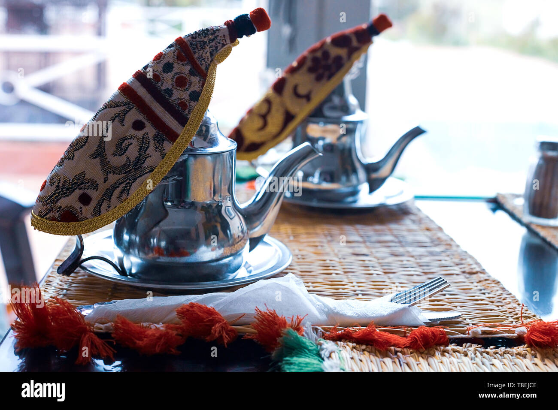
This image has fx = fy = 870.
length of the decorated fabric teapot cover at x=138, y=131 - 6.8 in
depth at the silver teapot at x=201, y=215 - 20.4 in
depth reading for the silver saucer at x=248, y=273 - 21.6 in
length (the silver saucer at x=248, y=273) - 5.3 in
